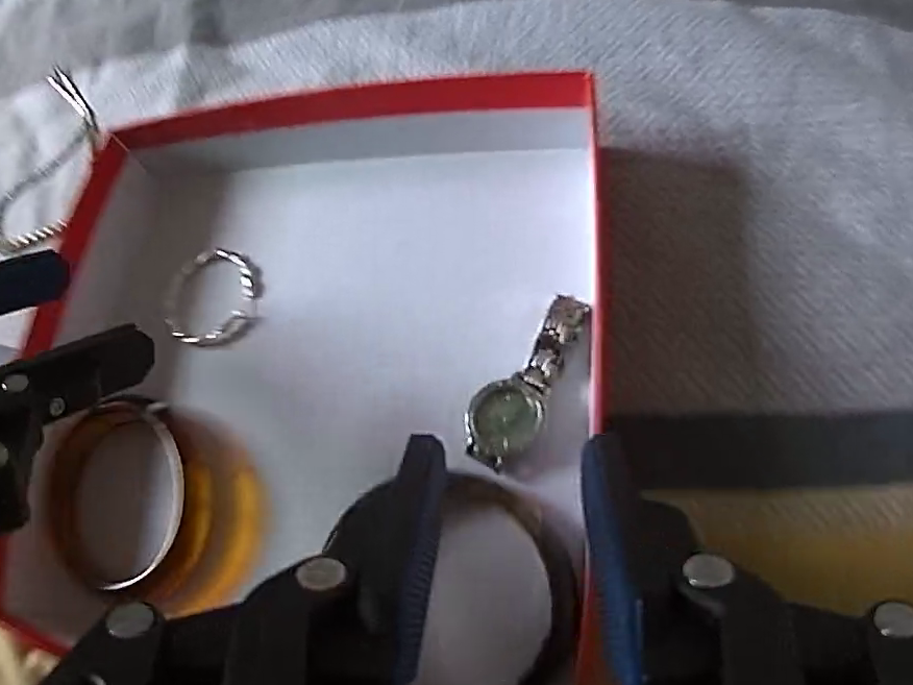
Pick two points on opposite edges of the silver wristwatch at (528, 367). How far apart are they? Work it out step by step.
Physical size ≈ 5.6 cm
Edge pixels: (482, 461), (565, 296)
Apparent size = √((565 - 482)² + (461 - 296)²) = 185 px
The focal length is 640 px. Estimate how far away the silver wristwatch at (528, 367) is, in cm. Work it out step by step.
Depth = focal length × physical size / apparent size = 640 × 5.6 / 185 = 19.4 cm
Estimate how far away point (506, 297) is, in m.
0.21
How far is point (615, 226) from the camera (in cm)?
21.3
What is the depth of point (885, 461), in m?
0.16
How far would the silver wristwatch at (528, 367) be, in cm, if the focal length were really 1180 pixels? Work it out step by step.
Depth = focal length × physical size / apparent size = 1180 × 5.6 / 185 = 35.7 cm
